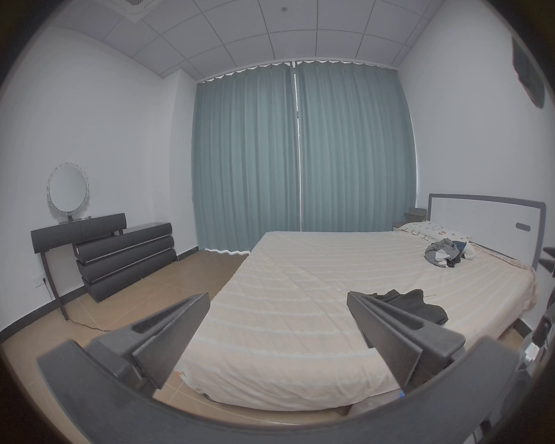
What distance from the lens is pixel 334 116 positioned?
1.642 metres

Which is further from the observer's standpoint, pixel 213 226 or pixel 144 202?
pixel 213 226

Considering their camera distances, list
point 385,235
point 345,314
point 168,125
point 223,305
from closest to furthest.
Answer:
point 345,314 → point 223,305 → point 385,235 → point 168,125

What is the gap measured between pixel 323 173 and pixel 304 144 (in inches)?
18.00

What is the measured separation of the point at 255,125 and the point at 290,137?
1.742 feet

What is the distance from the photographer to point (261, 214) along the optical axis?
6.667 feet

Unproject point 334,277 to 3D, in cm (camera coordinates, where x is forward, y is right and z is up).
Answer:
(66.4, 27.3, -26.5)

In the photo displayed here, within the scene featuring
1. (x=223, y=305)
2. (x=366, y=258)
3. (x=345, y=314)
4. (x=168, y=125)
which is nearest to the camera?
(x=345, y=314)

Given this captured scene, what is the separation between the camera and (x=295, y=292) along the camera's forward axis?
1.837ft

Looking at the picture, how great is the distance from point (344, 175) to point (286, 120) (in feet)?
3.445

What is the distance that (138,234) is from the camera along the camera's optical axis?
130.7cm

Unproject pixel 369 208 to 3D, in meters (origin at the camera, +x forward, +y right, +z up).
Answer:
(1.783, 1.225, 0.186)

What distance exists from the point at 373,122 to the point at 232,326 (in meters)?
2.470

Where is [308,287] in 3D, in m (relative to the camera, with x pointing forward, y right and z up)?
(0.598, 0.134, -0.275)

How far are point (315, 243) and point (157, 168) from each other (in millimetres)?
2189

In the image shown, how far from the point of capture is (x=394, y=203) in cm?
172.1

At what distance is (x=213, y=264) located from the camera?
5.968ft

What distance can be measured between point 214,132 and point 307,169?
1.501 meters

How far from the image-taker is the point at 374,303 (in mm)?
65

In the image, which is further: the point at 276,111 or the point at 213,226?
the point at 213,226

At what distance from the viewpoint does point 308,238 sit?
4.505 feet

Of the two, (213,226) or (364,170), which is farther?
(213,226)

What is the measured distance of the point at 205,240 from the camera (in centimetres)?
224.7
